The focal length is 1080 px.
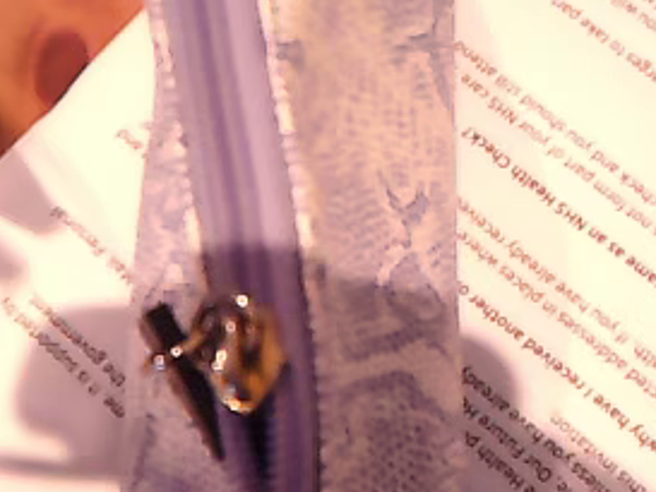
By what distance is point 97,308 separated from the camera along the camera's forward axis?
0.697ft

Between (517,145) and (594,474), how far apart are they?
0.066 m

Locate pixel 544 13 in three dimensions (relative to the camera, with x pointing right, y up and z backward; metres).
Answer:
(0.043, 0.047, -0.228)

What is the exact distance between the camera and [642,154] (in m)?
0.218

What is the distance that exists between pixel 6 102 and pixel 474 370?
0.111 metres

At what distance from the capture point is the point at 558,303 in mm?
210

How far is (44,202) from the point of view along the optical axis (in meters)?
0.219

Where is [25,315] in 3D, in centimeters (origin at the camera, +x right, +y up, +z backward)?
(-6.0, -1.4, -21.3)

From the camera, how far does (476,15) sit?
0.228 meters

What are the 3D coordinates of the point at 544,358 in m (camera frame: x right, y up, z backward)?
(0.041, -0.021, -0.207)

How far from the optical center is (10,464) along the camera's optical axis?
0.204 meters

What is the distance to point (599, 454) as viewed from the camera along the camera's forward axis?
20.2cm

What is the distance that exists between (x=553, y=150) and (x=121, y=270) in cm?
8.9

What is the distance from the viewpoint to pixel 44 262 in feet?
0.708

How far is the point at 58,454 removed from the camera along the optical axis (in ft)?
0.671

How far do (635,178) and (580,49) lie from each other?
0.029m

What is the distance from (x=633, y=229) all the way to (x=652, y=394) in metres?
0.032
